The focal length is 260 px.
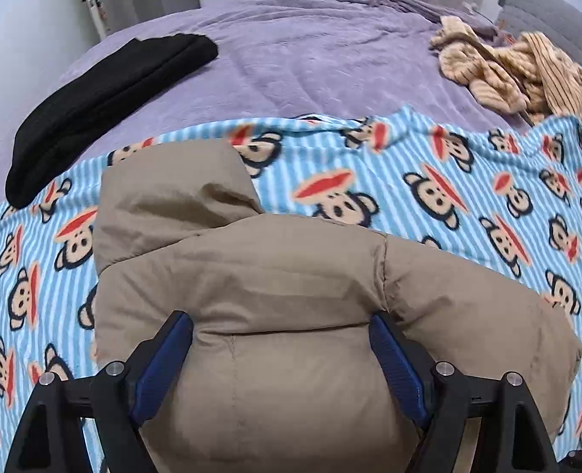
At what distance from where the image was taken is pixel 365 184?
0.861 feet

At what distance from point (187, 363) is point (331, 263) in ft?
0.23

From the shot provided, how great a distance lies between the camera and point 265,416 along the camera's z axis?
0.253ft

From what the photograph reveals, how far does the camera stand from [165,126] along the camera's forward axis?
32.0 centimetres

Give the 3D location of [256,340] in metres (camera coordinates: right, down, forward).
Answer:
(-0.013, 0.040, 0.097)

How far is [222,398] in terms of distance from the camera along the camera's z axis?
80 millimetres

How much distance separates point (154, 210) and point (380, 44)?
2.235 ft

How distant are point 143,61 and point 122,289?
1.539ft

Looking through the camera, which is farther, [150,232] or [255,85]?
[255,85]

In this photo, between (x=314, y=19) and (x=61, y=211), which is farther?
(x=314, y=19)

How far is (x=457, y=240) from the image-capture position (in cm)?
23.4

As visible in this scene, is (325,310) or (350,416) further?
(325,310)

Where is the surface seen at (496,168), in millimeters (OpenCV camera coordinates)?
(309, -104, 300)

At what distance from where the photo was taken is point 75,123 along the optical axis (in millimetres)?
283

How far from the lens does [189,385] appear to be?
0.08 metres

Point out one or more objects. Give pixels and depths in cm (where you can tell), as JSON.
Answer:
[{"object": "tan puffer jacket", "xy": [279, 277], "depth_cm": 9.8}, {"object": "blue monkey-print blanket", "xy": [451, 191], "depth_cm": 27.0}, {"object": "crumpled tan striped garment", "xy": [515, 71]}, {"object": "purple bedspread", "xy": [301, 49], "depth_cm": 44.0}, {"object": "folded black garment", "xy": [107, 96], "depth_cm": 30.5}, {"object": "grey padded headboard", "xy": [558, 10]}]

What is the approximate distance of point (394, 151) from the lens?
0.960ft

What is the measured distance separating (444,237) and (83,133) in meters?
0.52
